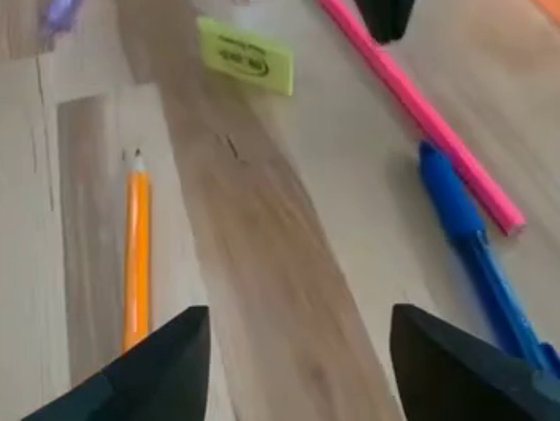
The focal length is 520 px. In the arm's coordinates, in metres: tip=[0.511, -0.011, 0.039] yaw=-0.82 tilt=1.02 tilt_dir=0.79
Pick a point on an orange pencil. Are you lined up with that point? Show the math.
Orange pencil: at (138, 212)
Where the gripper would land if lowered straight down: (305, 401)
Offset right in the image: about -0.055 m
Offset up in the image: about 0.065 m
Image right, in the arm's axes = (cos(yaw), sin(yaw)) = (cos(-0.82), sin(-0.82)) = (0.682, -0.731)
Image up, in the arm's axes = (-sin(yaw), cos(yaw)) = (0.731, 0.682)
Move = offset right * image right + offset up * image up = -0.055 * (0.682, -0.731) + 0.065 * (0.731, 0.682) = (0.010, 0.085) m
New position = tip + move = (0.511, -0.011) + (0.010, 0.085) = (0.521, 0.074) m
Distance to move = sqrt(0.010^2 + 0.085^2) = 0.086 m
Lined up (within 0.02 m)? 0.086 >= 0.02, so no
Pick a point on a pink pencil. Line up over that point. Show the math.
Pink pencil: at (487, 189)
Where the gripper would land if lowered straight down: (305, 401)
Offset right in the image: about 0.067 m
Offset up in the image: about 0.072 m
Image right, in the arm's axes = (cos(yaw), sin(yaw)) = (cos(-0.82), sin(-0.82)) = (0.682, -0.731)
Image up, in the arm's axes = (-sin(yaw), cos(yaw)) = (0.731, 0.682)
Move = offset right * image right + offset up * image up = 0.067 * (0.682, -0.731) + 0.072 * (0.731, 0.682) = (0.098, 0.000) m
New position = tip + move = (0.511, -0.011) + (0.098, 0.000) = (0.609, -0.011) m
Distance to move = sqrt(0.098^2 + 0.000^2) = 0.098 m
Lined up before moving (within 0.02 m)? 0.098 >= 0.02, so no
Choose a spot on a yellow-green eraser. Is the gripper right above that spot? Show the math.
Yellow-green eraser: at (243, 54)
Where the gripper would land if lowered straight down: (305, 401)
Offset right in the image: about -0.019 m
Offset up in the image: about 0.139 m
Image right, in the arm's axes = (cos(yaw), sin(yaw)) = (cos(-0.82), sin(-0.82)) = (0.682, -0.731)
Image up, in the arm's axes = (-sin(yaw), cos(yaw)) = (0.731, 0.682)
Move = offset right * image right + offset up * image up = -0.019 * (0.682, -0.731) + 0.139 * (0.731, 0.682) = (0.089, 0.109) m
New position = tip + move = (0.511, -0.011) + (0.089, 0.109) = (0.600, 0.098) m
Distance to move = sqrt(0.089^2 + 0.109^2) = 0.141 m
Lined up (within 0.02 m)? 0.141 >= 0.02, so no
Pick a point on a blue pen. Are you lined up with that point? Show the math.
Blue pen: at (462, 223)
Where the gripper would land if lowered straight down: (305, 401)
Offset right in the image: about 0.054 m
Offset up in the image: about 0.055 m
Image right, in the arm's axes = (cos(yaw), sin(yaw)) = (cos(-0.82), sin(-0.82)) = (0.682, -0.731)
Image up, in the arm's axes = (-sin(yaw), cos(yaw)) = (0.731, 0.682)
Move = offset right * image right + offset up * image up = 0.054 * (0.682, -0.731) + 0.055 * (0.731, 0.682) = (0.077, -0.002) m
New position = tip + move = (0.511, -0.011) + (0.077, -0.002) = (0.588, -0.013) m
Distance to move = sqrt(0.077^2 + (-0.002)^2) = 0.077 m
Lined up (within 0.02 m)? 0.077 >= 0.02, so no
